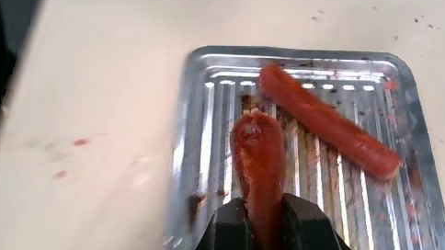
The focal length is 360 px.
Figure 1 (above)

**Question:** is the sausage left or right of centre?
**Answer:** Right

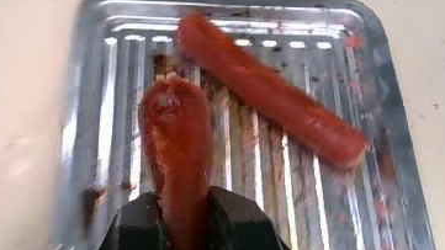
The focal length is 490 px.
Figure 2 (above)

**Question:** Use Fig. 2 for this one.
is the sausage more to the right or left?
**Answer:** Right

